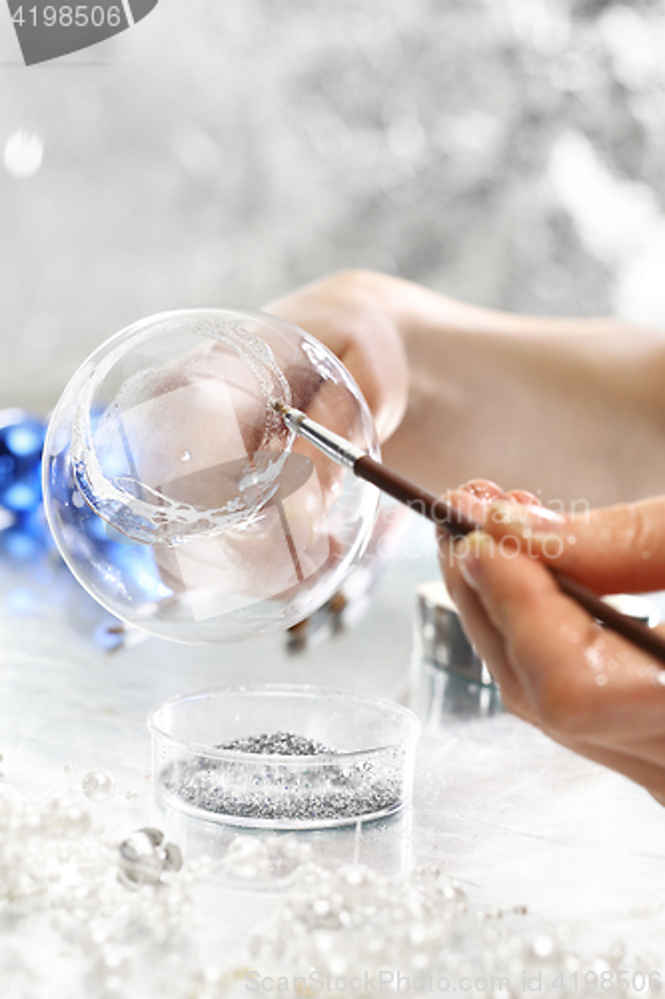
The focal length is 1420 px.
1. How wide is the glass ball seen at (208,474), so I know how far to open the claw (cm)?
Around 7.7 centimetres.
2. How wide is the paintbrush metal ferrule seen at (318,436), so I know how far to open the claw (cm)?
Around 0.4 centimetres.
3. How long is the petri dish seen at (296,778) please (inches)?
Around 2.5 inches.
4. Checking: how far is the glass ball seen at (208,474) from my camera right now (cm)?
Around 31.3 centimetres.
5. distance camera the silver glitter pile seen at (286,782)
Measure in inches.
Around 13.0 inches.
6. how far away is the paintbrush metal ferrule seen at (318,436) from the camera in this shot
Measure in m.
Around 0.310 metres.
